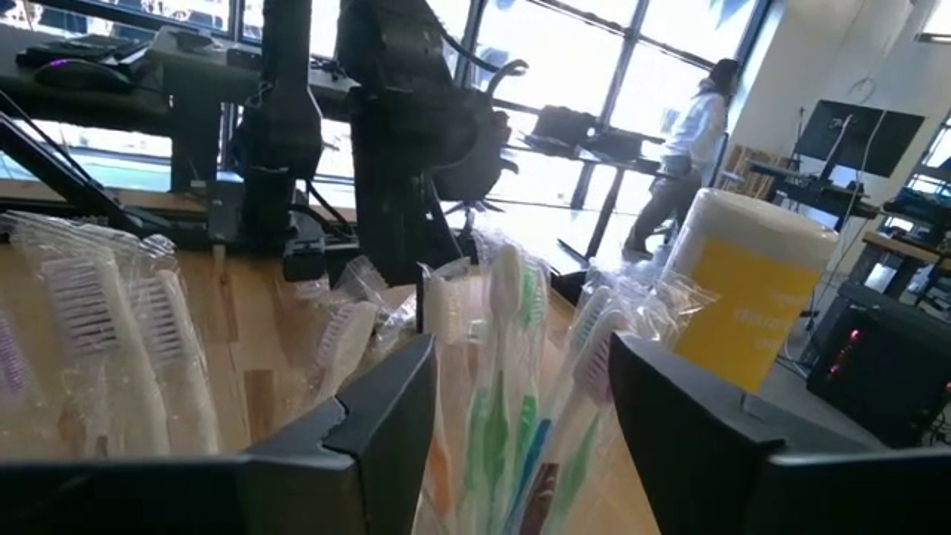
how far sideways is the toothbrush at x=124, y=413 from the tool tip -> Left 0.118 m
How far must I push the gripper forward so the fingertips line up with the toothbrush at x=124, y=413? -> 0.022 m
Up or down relative to the camera picture to get the arm pointing at the toothbrush at x=124, y=413? -> Down
